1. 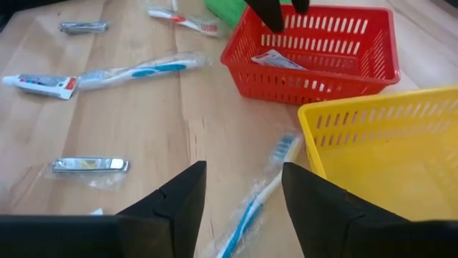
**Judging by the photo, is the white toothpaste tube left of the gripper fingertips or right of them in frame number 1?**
left

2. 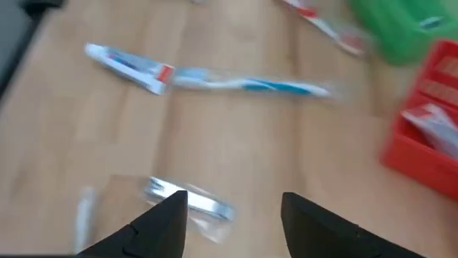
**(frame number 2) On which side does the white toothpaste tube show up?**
left

